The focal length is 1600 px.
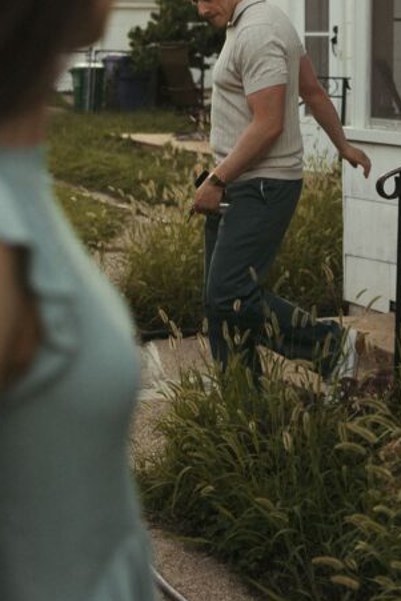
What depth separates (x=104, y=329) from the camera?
4.20 ft

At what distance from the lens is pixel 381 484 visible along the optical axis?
471 cm

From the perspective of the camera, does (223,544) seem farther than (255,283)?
No

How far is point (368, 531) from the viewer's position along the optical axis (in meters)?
4.33

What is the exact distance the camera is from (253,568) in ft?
16.8

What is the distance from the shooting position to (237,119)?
21.6 feet

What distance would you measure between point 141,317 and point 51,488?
805 centimetres

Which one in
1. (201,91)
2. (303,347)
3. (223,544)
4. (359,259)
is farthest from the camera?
(201,91)

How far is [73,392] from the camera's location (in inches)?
49.2

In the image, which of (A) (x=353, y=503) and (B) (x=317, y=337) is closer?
(A) (x=353, y=503)

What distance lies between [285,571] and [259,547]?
0.17m

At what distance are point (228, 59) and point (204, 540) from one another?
211cm

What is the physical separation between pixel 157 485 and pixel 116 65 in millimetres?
24222

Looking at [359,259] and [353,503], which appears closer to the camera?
[353,503]

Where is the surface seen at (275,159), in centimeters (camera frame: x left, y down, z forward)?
(-30, -58, 651)

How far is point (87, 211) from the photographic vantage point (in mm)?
13801

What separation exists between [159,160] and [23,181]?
16.7 meters

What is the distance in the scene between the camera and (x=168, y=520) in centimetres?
570

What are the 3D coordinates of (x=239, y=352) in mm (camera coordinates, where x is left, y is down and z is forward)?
(-145, 194, 6021)

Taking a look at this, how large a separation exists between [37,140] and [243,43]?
16.7 feet

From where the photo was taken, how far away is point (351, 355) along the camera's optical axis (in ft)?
19.9

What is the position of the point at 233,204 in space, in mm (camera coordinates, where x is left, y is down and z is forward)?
(-137, -395, 6567)

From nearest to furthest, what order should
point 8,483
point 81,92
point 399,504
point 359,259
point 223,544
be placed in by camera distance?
point 8,483 → point 399,504 → point 223,544 → point 359,259 → point 81,92
